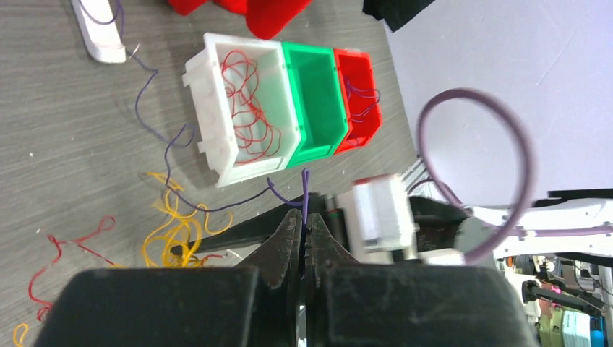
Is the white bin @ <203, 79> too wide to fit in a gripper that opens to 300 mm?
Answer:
no
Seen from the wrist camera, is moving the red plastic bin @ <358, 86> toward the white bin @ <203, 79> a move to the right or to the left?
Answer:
left
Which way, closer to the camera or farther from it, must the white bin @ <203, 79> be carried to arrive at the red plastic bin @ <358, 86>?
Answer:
farther
